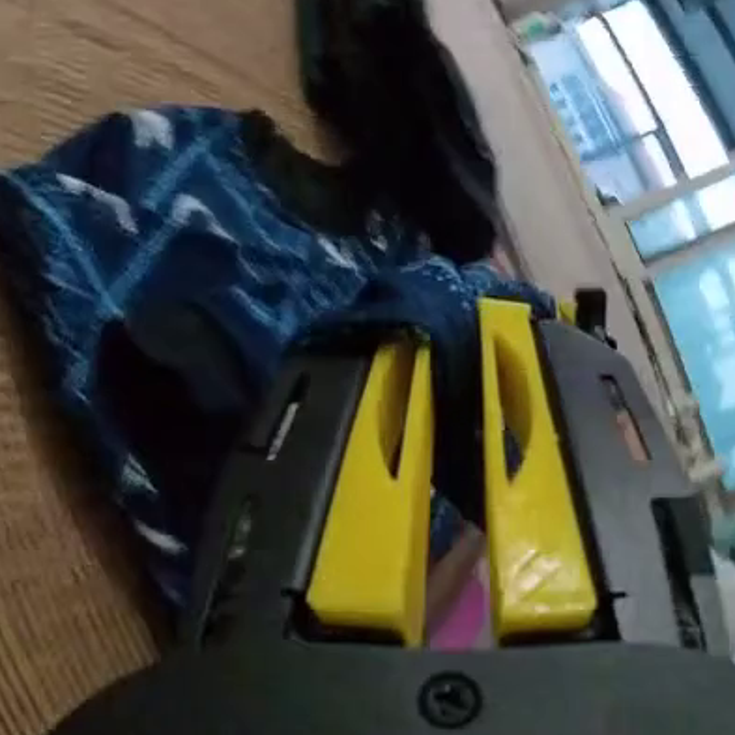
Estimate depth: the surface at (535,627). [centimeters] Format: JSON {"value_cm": 6.3}
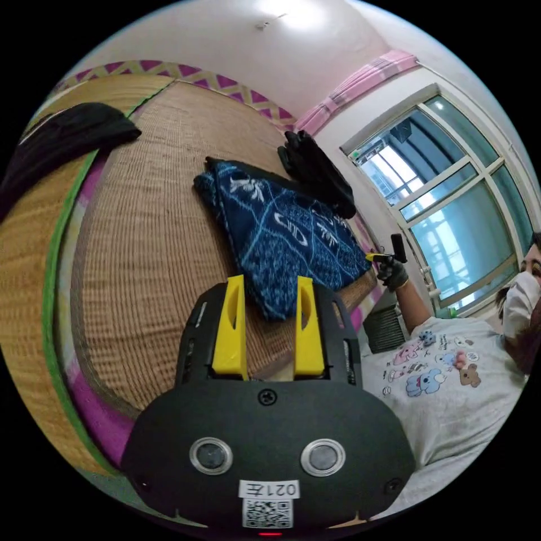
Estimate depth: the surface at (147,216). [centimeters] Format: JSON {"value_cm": 17.8}
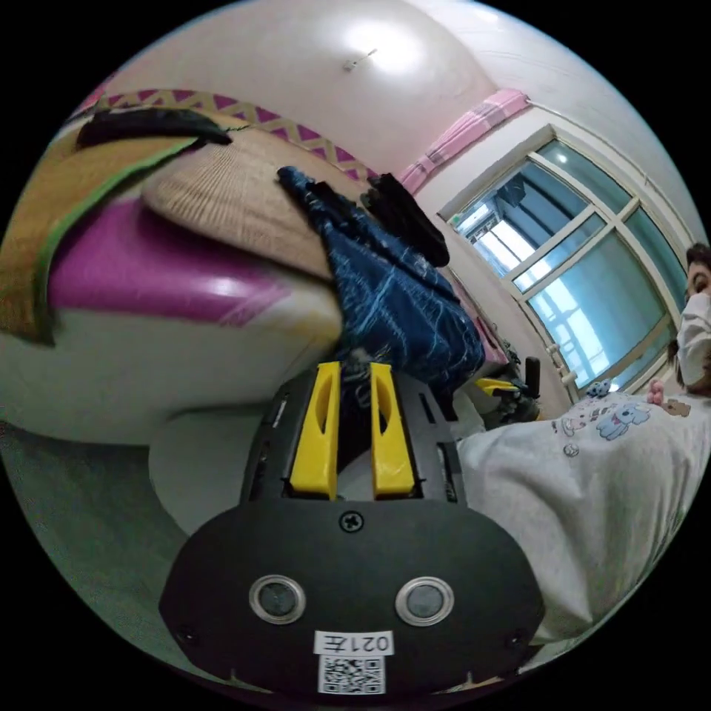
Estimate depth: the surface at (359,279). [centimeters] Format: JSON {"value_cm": 23.3}
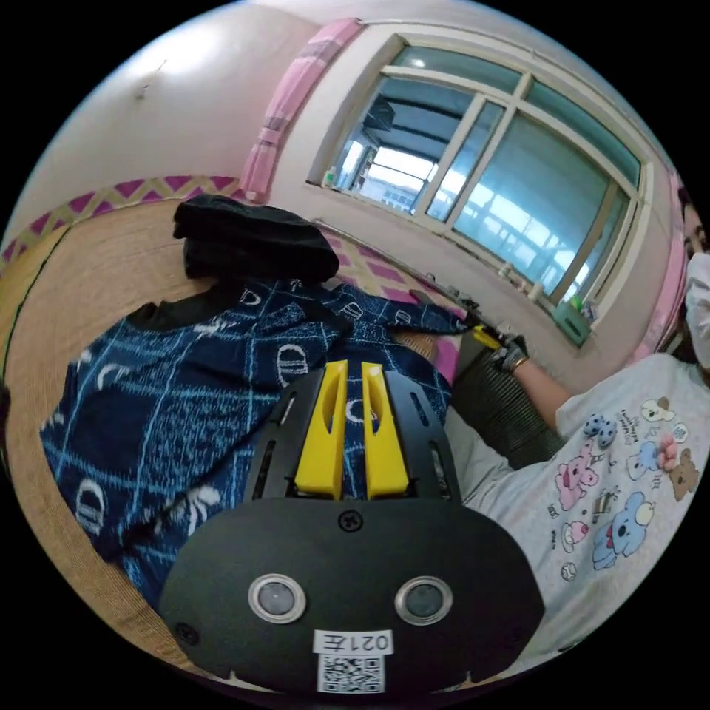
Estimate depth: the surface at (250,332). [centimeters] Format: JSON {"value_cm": 31.0}
